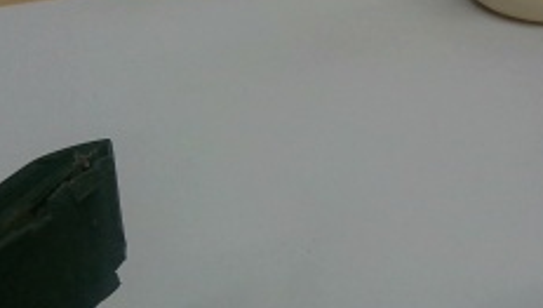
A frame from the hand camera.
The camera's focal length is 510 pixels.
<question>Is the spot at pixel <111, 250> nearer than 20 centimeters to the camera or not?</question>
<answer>yes</answer>
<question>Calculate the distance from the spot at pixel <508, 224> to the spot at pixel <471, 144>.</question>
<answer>5.1 centimeters</answer>
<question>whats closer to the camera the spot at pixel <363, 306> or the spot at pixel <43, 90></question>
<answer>the spot at pixel <363, 306></answer>
